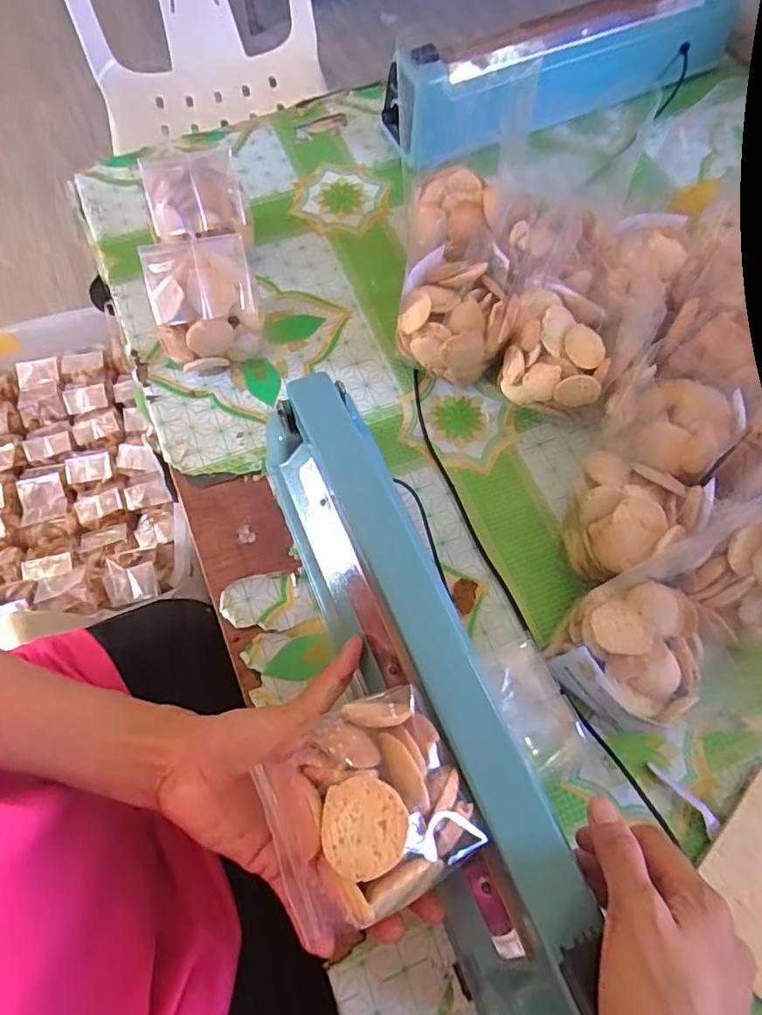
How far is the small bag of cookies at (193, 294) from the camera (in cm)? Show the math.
Endpoints: (193, 238), (218, 368)
Real span ≈ 11.0 cm
Apparent span = √((218 − 193)² + (368 − 238)²) = 132 px
Focal length ≈ 570 px
Distance = focal length × real span ÷ apparent span = 570 × 11.0 ÷ 132 = 47.5 cm
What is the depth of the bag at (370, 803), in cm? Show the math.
Endpoints: (279, 866), (460, 775)
Real span ≈ 9.0 cm
Apparent span = √((460 − 279)² + (866 − 775)²) = 203 px
Distance = focal length × real span ÷ apparent span = 570 × 9.0 ÷ 203 = 25.3 cm
